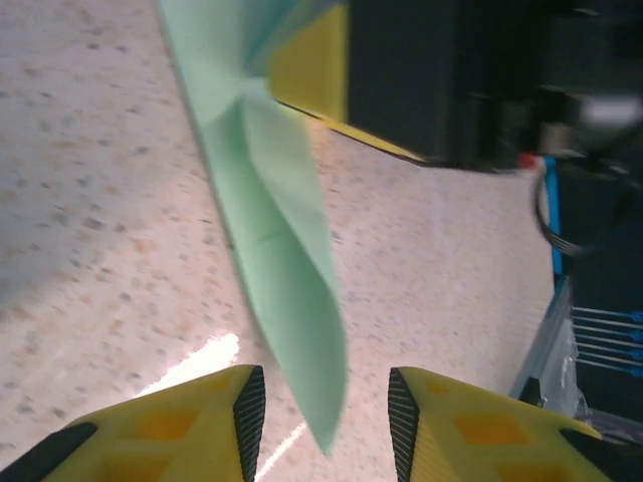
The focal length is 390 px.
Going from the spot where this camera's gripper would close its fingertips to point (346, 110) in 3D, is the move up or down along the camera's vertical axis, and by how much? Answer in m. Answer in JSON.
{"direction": "up", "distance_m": 0.076}

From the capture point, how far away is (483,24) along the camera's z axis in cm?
12.4

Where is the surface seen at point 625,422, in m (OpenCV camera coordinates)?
(0.513, 0.307, 0.654)

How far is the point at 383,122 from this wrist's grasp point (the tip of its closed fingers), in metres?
0.081

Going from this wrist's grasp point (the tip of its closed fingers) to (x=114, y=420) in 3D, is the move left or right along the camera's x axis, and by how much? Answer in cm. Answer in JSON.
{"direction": "left", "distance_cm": 3.5}

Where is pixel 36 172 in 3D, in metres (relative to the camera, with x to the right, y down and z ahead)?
(-0.079, -0.019, 0.107)

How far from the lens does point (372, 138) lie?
13.2 centimetres

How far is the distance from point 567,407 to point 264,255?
0.704m

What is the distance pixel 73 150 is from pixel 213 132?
0.158 ft

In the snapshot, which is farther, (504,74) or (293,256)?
(293,256)

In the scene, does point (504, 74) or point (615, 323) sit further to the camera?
point (615, 323)

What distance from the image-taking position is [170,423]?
0.070 metres

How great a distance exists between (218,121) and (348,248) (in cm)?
9.5

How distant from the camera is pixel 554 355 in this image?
0.569m

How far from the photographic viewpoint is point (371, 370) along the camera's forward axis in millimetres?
231

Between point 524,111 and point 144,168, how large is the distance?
0.124 m

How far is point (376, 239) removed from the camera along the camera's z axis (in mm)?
228

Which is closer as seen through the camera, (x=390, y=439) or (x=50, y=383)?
(x=50, y=383)

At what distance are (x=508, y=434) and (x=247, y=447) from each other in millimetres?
49

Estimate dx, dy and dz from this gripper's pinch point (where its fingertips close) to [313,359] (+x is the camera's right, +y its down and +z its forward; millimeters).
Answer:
(-5, 22, 93)

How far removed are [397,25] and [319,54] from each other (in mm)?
25

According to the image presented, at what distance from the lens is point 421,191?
10.40 inches

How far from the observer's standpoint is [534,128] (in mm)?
123

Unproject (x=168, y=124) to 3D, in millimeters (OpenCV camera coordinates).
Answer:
(-53, -40, 134)

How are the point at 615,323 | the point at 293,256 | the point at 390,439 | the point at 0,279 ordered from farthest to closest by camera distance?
the point at 615,323, the point at 390,439, the point at 293,256, the point at 0,279

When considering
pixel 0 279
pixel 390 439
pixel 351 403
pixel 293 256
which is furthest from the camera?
pixel 390 439

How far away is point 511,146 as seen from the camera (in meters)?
0.125
